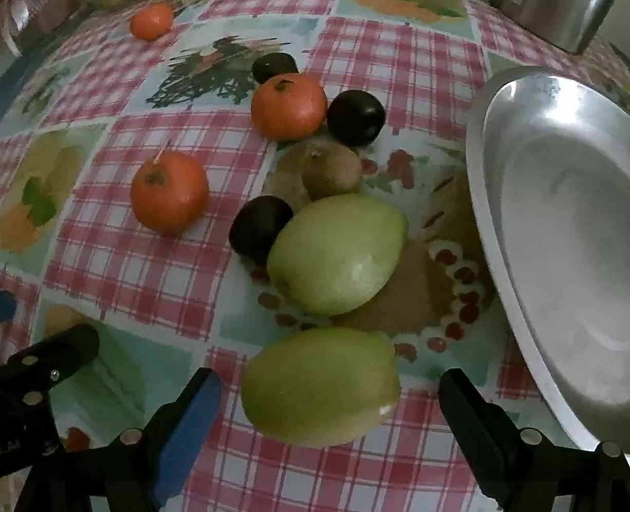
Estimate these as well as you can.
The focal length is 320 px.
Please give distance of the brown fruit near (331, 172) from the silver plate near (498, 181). 84 millimeters.
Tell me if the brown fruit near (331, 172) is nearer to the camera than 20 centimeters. Yes.
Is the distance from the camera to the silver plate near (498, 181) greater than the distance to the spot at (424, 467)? Yes.
